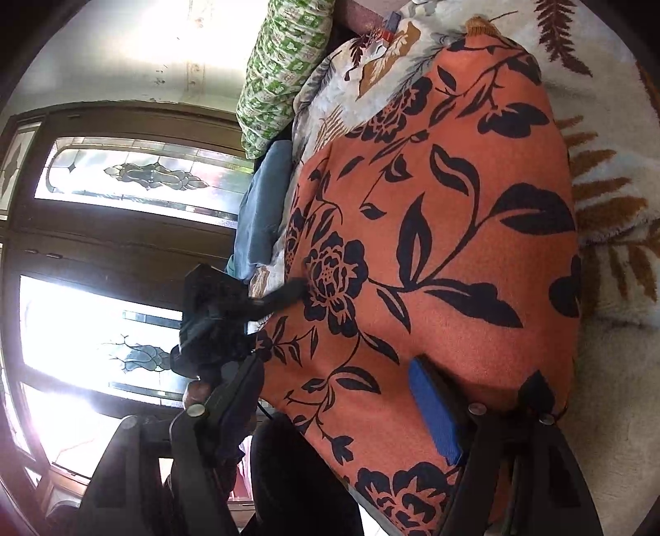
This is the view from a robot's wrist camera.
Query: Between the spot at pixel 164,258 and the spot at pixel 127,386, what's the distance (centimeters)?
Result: Roughly 66.1 centimeters.
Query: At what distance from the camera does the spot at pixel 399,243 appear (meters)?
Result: Looks like 0.135 meters.
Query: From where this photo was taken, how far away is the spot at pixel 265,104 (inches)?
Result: I'd estimate 18.9 inches.
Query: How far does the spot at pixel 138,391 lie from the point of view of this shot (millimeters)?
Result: I'd estimate 887 millimeters.
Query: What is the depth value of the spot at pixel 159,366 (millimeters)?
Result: Close to 957 millimeters.
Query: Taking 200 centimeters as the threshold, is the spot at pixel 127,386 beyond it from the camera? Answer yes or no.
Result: No
